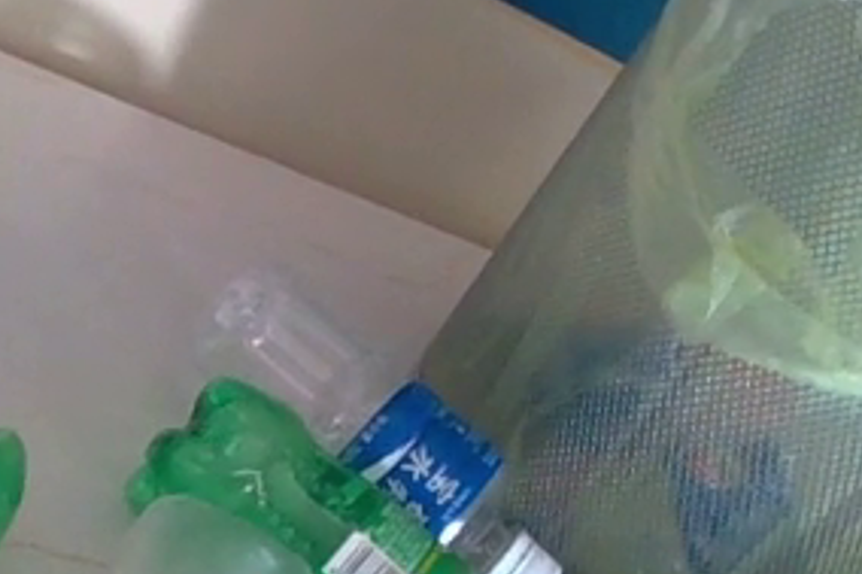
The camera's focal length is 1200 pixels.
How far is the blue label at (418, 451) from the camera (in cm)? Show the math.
Physical size ≈ 4.7 cm
Endpoints: (374, 416), (479, 499)
Size in the image = sqrt((479 - 374)^2 + (499 - 416)^2) = 134 px
Depth = focal length * physical size / size in the image = 1200 * 4.7 / 134 = 42.1 cm
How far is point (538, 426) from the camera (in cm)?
45.3
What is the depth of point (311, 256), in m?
0.60
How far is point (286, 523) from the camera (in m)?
0.37
